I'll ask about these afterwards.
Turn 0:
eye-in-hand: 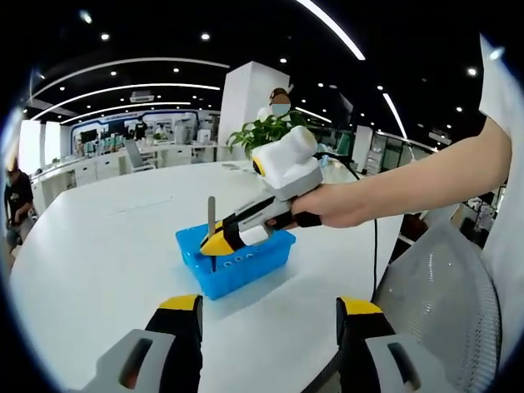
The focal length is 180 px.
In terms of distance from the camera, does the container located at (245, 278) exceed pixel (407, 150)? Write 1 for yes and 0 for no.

0

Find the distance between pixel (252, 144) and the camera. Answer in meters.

0.73

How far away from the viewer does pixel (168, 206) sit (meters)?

0.47

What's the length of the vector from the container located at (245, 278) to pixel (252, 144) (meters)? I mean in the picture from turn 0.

0.61

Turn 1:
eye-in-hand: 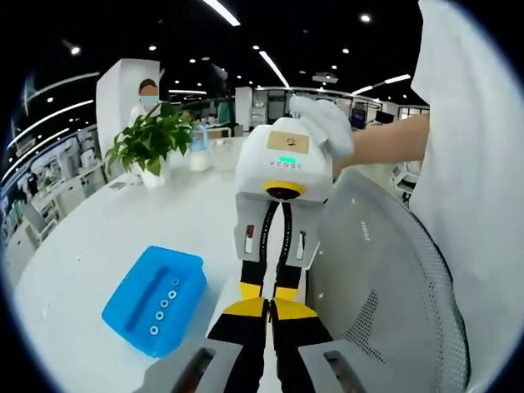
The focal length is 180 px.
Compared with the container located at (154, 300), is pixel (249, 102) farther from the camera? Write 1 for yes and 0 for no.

1

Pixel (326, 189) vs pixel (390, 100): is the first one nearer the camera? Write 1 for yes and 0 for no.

1

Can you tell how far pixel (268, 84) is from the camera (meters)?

4.86

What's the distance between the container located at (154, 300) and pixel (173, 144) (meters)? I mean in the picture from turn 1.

0.53

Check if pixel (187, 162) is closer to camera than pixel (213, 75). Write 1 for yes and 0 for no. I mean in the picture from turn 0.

1

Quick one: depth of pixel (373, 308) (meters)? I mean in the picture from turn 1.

0.16

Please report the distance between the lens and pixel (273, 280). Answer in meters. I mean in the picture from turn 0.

0.26

